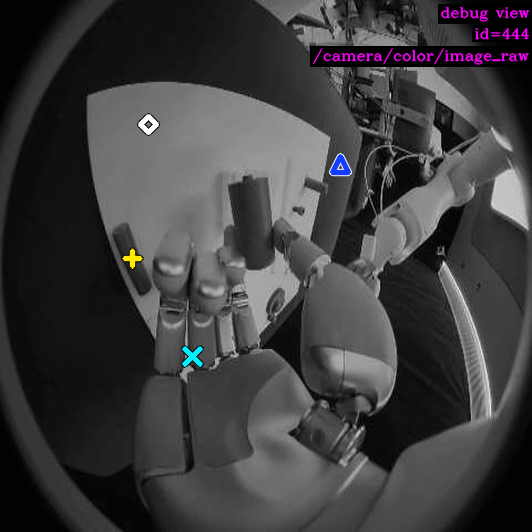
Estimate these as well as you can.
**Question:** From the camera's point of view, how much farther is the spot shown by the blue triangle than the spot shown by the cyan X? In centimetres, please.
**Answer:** approx. 29.8 centimeters

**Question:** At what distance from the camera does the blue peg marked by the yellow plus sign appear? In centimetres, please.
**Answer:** approx. 8.6 centimeters

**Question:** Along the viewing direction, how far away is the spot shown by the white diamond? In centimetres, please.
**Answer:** approx. 7.1 centimeters

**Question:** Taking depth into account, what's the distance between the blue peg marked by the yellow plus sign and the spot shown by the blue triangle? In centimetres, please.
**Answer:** approx. 50.6 centimeters

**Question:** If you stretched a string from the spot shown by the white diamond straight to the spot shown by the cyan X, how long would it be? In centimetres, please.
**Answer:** approx. 13.4 centimeters

